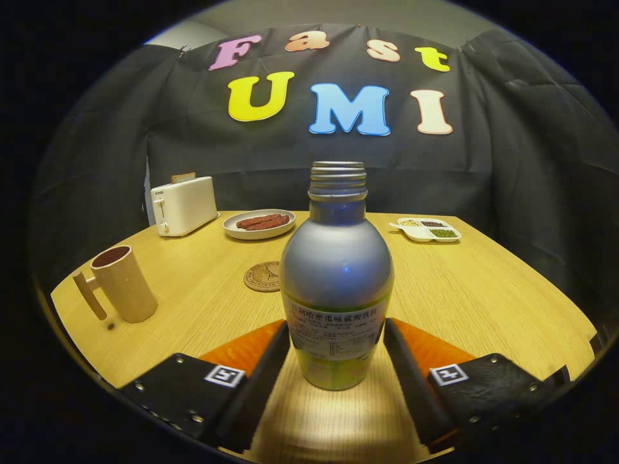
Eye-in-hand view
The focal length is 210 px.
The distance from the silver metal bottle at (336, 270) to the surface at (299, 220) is 51.1 cm.
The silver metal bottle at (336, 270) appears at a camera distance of 9.0 cm.
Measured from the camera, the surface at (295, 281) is 9.8 cm away.
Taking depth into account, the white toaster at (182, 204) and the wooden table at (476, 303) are 68.9 cm apart.
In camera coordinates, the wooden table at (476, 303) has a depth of 20.2 cm.
